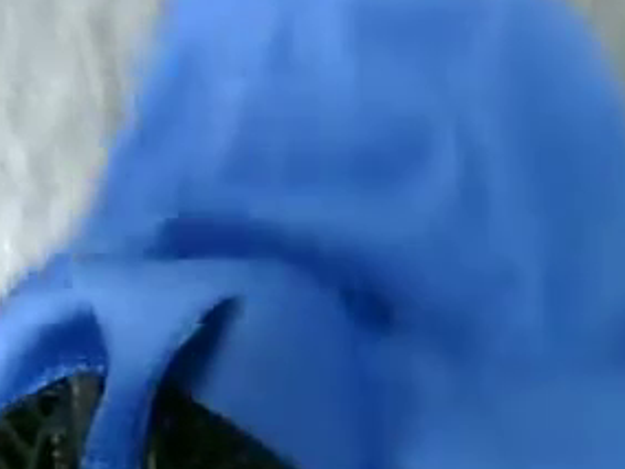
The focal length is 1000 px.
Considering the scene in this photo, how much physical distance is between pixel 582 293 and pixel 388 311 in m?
0.03

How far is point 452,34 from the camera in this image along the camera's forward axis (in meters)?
0.15

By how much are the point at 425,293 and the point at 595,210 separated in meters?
0.03

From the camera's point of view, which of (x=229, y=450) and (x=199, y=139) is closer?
(x=229, y=450)

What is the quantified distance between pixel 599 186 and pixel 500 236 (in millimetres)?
16

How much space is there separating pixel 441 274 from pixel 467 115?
24 mm

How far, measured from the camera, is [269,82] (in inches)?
5.64

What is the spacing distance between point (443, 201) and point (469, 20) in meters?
0.03

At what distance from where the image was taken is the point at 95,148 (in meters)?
0.15

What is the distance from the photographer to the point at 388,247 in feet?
0.50

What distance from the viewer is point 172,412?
0.12 meters

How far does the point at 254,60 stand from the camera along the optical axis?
0.14 m

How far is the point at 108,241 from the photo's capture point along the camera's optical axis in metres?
0.15

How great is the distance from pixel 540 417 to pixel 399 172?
0.157 ft

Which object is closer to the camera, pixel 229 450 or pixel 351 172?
pixel 229 450

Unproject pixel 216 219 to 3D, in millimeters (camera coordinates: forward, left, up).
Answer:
(147, 14, 2)

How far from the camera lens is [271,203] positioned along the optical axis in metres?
0.15

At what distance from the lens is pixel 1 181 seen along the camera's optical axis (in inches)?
5.90

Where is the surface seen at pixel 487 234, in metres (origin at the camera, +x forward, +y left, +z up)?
(0.154, -0.025, 0.000)

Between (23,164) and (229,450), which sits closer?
(229,450)

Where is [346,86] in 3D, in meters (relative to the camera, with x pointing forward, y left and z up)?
(0.145, -0.005, 0.021)
